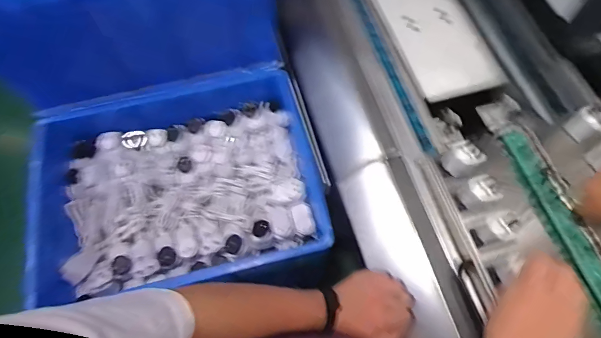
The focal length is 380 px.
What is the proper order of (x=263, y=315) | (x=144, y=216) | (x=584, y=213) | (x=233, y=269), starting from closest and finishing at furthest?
(x=263, y=315) → (x=584, y=213) → (x=233, y=269) → (x=144, y=216)

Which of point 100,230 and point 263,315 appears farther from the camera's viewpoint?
point 100,230

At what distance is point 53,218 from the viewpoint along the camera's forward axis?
2.609 feet

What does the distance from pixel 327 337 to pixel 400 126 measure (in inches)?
14.88

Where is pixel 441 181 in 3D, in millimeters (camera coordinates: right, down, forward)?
(232, 20, 623)

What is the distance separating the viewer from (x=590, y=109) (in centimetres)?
60.5

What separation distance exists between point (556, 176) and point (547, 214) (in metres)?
0.065

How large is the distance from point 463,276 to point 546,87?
43.5cm

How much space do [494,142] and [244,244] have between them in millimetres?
499

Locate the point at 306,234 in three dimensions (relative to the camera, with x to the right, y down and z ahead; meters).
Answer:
(0.013, 0.130, 0.749)

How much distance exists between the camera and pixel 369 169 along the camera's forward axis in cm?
72.0

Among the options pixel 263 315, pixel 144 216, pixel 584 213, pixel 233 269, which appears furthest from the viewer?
pixel 144 216

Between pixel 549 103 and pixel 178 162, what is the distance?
0.759 meters

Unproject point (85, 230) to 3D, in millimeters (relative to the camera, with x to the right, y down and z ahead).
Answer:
(-462, 133, 816)

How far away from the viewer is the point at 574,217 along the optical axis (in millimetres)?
573

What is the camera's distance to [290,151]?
0.854 metres

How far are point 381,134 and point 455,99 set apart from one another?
206 mm

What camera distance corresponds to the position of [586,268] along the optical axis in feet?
1.817

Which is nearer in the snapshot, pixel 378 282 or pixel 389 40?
pixel 378 282

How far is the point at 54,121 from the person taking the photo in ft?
2.550

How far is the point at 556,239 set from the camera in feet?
1.910

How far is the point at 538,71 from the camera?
763 mm

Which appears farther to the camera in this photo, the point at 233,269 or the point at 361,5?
the point at 361,5
